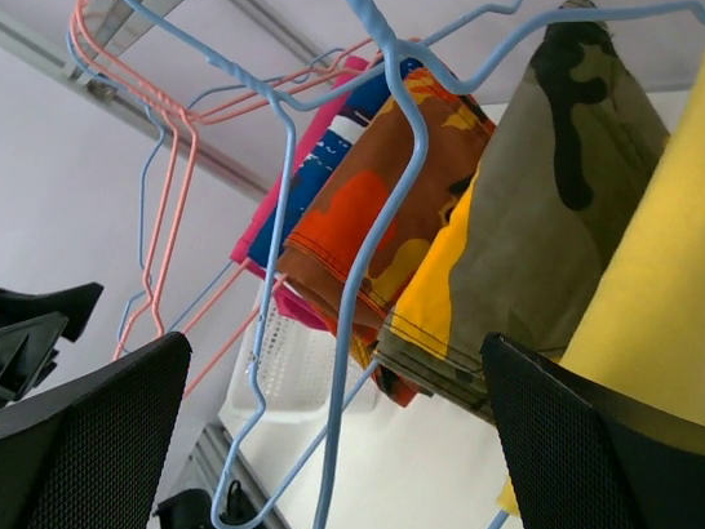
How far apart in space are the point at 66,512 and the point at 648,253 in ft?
0.689

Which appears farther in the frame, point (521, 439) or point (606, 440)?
point (521, 439)

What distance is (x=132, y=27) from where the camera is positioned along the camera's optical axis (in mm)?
281

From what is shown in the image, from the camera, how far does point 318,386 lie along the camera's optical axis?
798 mm

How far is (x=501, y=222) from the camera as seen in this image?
0.296 m

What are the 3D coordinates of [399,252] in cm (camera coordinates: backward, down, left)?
(-42.0, -1.0, -3.9)

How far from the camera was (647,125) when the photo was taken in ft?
1.102

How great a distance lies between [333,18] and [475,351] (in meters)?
0.694

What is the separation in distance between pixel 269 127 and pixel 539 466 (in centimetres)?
90.0

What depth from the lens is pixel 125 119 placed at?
2.416 ft

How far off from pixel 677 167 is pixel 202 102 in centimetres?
78.5

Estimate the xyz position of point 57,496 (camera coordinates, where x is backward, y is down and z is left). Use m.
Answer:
(-0.078, 0.037, 0.047)

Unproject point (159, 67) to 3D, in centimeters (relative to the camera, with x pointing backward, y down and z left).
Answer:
(-80.8, -31.8, 31.2)

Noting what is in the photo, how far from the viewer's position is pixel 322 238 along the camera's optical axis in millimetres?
394

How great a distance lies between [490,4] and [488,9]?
17 millimetres

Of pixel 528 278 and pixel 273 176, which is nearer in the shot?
pixel 528 278

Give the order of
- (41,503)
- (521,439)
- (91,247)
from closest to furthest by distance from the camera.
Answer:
(41,503)
(521,439)
(91,247)

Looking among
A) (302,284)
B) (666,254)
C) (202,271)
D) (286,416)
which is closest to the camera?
(666,254)

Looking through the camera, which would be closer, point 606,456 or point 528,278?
point 606,456

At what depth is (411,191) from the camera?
0.422 metres

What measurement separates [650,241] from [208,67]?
2.652 ft

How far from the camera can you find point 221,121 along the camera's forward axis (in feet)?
2.780

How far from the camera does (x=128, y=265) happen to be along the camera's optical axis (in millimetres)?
869
